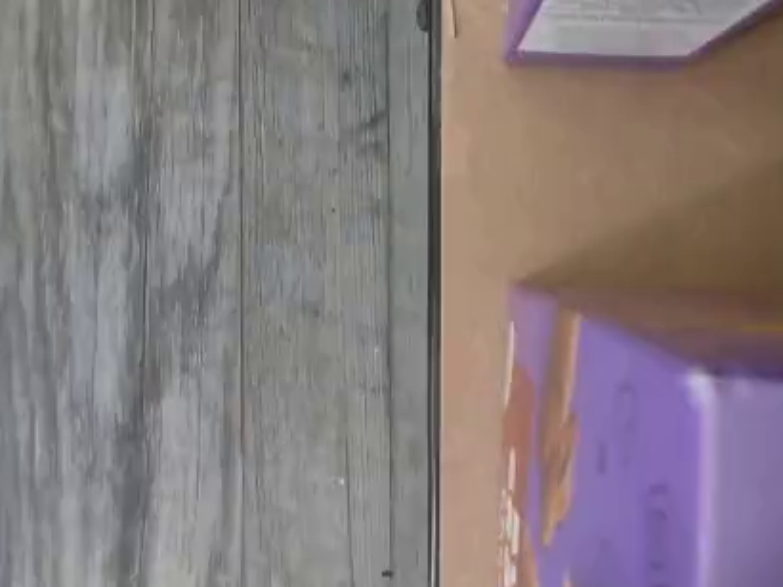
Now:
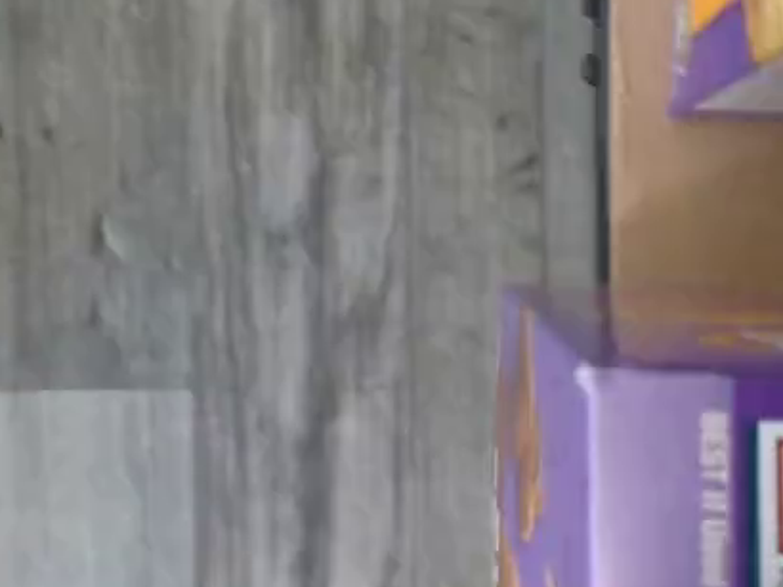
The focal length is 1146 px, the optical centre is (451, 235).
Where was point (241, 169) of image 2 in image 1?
[55, 125]
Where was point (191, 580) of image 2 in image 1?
out of view
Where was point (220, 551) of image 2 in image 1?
[28, 547]
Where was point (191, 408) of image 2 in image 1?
out of view
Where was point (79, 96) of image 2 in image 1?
out of view
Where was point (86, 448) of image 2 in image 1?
out of view
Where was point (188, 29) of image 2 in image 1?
out of view
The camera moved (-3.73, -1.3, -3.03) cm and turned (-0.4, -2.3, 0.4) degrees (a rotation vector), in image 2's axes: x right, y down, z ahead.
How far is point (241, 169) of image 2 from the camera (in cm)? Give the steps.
Match in image 1: (55, 125)
Lens distortion: small
With the camera's turn undone = (55, 125) rotated by (0.4, 2.3, -0.4) degrees = (105, 121)
Parallax in x = 105 - 241 = -136 px
Pixels from centre = 105 - 451 = -346 px
Depth = (focal length * move right - pixels from centre * move ahead) / parallax = (1146 * (-3.73) - (-346) * (-3.03)) / (-136) = (-4274.58 - 1048.38) / (-136) = -5322.96 / (-136) = 39.1 cm
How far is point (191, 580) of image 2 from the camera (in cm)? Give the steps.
Match in image 1: out of view, so can't triangulate
Estimated depth ~ 40.0 cm
